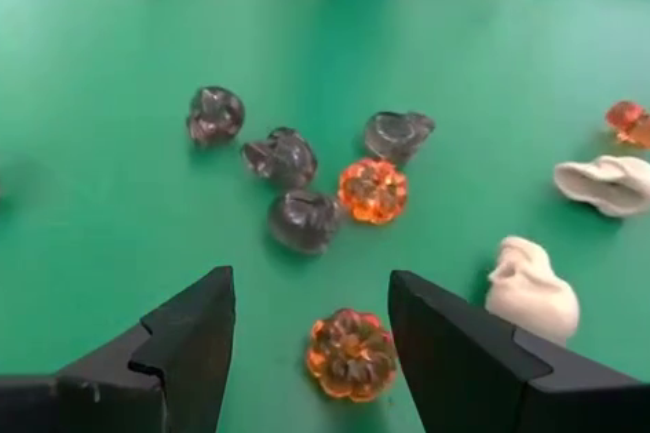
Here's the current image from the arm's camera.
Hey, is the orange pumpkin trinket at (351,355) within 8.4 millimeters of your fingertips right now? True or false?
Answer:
false
